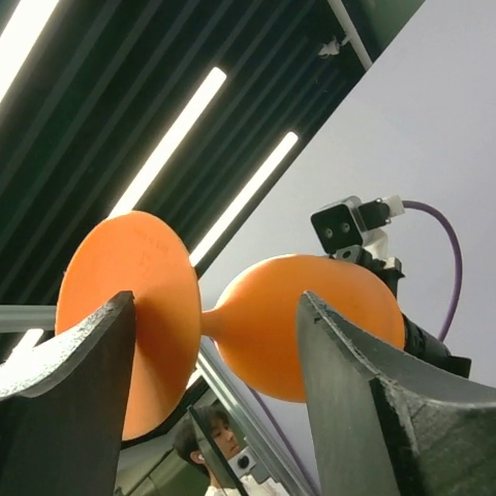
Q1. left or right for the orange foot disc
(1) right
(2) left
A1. (2) left

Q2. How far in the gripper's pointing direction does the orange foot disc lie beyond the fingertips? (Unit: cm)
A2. 1.5 cm

